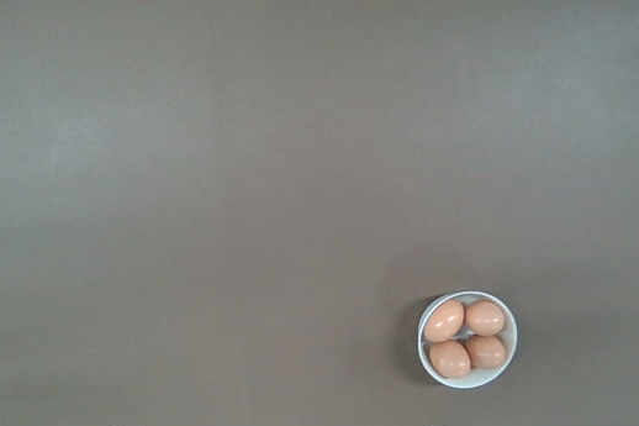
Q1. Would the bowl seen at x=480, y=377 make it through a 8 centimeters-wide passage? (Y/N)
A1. N

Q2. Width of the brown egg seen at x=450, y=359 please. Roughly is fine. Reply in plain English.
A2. It's about 4 centimeters across.

